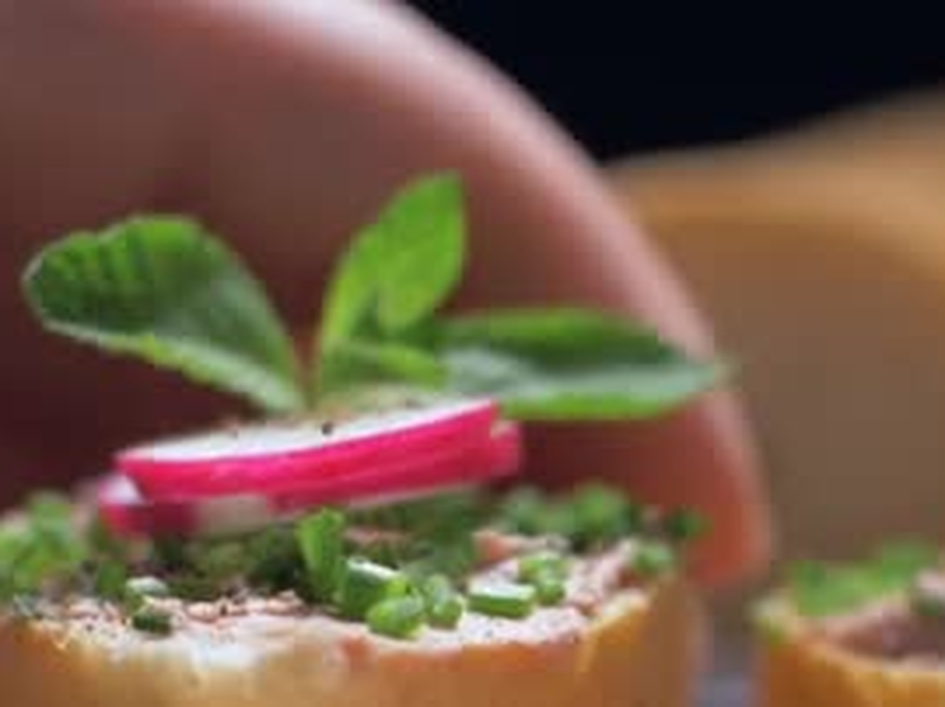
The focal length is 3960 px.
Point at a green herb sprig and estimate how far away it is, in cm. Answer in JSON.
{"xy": [355, 323], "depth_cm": 33.5}
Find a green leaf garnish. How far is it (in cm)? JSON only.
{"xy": [568, 365], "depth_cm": 33.7}
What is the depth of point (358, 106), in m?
0.357
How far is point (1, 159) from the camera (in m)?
0.353
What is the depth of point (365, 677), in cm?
29.8
